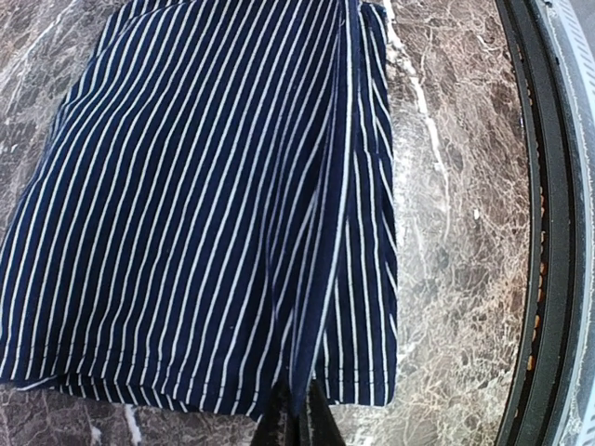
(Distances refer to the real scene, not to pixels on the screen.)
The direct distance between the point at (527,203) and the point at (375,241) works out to 10.4 cm.
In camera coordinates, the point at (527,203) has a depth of 15.1 cm.
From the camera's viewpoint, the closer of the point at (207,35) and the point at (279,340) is the point at (279,340).
